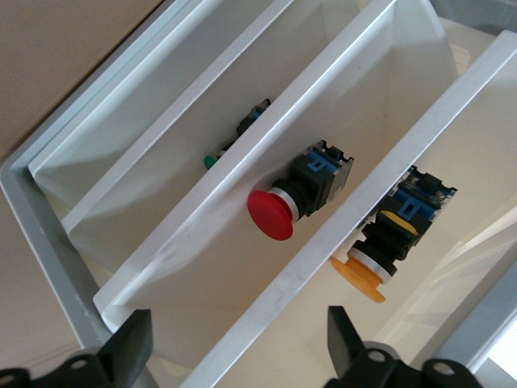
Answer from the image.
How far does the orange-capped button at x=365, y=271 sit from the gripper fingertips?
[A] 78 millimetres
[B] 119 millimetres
[A] 78 millimetres

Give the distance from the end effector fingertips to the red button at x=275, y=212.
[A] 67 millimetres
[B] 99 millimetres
[A] 67 millimetres

